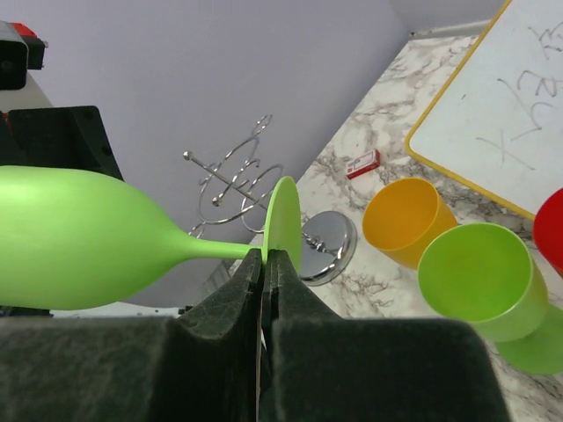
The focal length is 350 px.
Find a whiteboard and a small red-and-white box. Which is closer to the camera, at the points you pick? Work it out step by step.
Whiteboard: at (489, 131), depth ~ 39.3 cm
Small red-and-white box: at (370, 160), depth ~ 65.8 cm
Depths: 39.3 < 65.8
Closer to the camera: whiteboard
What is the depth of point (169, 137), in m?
0.73
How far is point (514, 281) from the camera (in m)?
0.29
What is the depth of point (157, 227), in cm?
16.6
